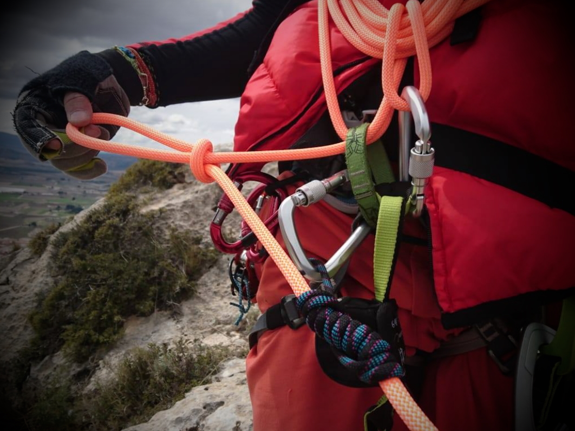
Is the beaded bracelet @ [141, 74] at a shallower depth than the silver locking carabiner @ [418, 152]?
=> no
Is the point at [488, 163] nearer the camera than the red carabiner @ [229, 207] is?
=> yes
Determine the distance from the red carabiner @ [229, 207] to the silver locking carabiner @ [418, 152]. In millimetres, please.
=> 224
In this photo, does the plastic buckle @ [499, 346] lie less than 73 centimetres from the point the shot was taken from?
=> yes
